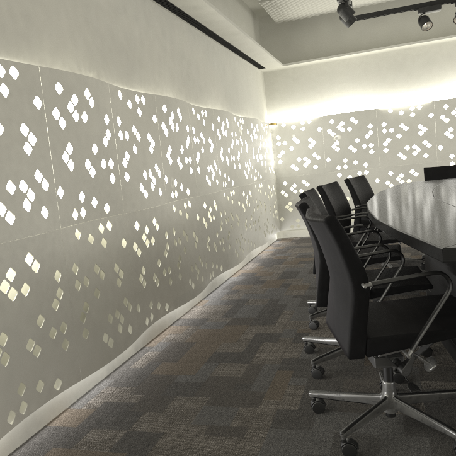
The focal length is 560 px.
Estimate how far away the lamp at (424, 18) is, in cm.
460.8
